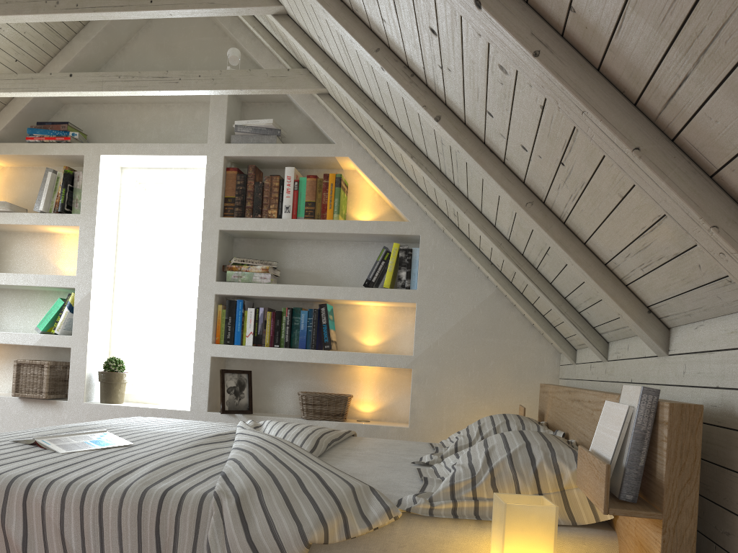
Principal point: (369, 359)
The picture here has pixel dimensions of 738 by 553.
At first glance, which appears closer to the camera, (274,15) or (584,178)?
(584,178)

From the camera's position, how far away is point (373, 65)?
1.47m

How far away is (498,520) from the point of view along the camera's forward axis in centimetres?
108

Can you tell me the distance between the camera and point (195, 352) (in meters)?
3.26

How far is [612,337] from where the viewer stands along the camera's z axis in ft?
5.88

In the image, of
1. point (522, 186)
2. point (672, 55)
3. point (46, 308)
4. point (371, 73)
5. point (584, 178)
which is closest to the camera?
point (672, 55)

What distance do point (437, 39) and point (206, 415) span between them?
8.13 feet

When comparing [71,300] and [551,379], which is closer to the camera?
[551,379]

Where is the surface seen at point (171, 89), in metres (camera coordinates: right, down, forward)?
(-0.85, -1.17, 2.74)

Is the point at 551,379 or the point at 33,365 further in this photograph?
the point at 33,365

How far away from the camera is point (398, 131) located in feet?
6.62

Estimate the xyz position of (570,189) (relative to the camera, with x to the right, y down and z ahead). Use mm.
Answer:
(368, -309, 1156)

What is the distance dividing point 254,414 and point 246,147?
1.37m

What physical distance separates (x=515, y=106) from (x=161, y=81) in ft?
7.17

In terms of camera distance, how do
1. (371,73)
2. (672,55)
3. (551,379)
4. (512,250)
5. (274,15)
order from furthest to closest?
(551,379)
(274,15)
(512,250)
(371,73)
(672,55)

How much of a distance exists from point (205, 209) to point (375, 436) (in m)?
1.46

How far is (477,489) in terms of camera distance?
1.30 m

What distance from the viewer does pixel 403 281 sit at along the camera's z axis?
3128 millimetres

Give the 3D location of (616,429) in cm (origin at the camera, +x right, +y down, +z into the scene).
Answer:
(41, 12, 106)

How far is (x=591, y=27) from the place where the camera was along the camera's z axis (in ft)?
2.31

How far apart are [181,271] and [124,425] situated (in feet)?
5.07

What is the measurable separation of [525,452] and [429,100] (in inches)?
31.4

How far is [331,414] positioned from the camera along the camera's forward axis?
10.3 ft
